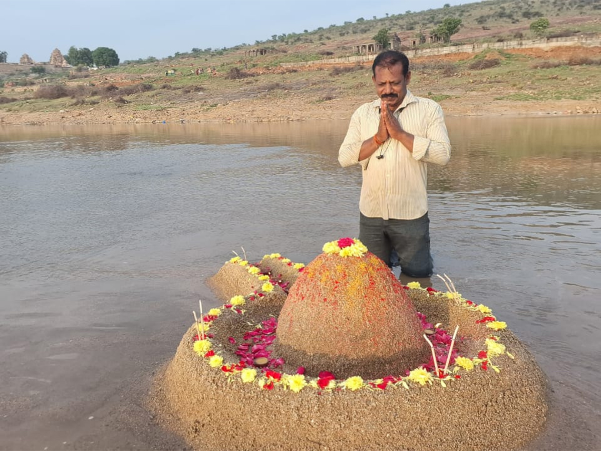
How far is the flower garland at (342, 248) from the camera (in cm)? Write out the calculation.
Endpoints: (322, 249), (367, 249)
True span: about 29.0 cm
Span in pixels = 367 - 322 = 45 px
Focal length: about 480 px
Depth = focal length * true span / span in pixels = 480 * 29.0 / 45 = 309.3 cm
